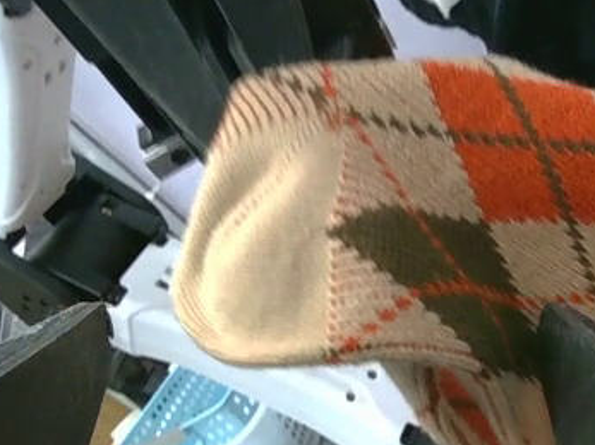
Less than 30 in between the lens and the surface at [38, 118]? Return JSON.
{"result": true}
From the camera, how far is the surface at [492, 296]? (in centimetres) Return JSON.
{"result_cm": 13.8}
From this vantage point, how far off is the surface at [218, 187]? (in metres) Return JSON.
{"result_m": 0.131}
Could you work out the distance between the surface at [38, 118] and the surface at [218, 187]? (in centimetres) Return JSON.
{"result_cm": 27.4}
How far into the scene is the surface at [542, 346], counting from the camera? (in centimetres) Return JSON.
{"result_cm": 14.3}
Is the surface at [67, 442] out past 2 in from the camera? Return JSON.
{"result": true}
